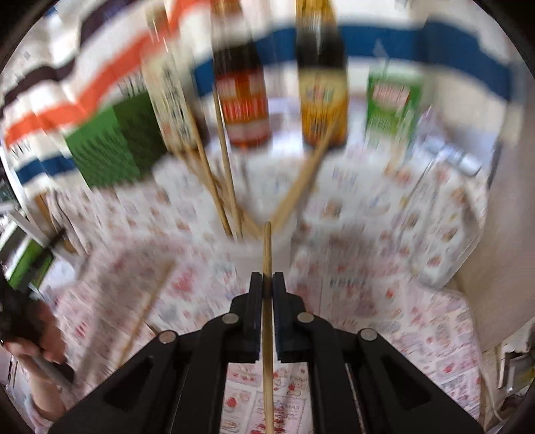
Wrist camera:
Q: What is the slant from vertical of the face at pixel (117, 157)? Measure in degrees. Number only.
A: 4
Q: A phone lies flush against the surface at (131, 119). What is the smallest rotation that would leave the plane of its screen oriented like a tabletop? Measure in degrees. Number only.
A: 89
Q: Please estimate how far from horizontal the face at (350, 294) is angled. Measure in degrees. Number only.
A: 0
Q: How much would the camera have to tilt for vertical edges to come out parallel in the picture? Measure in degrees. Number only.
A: 39
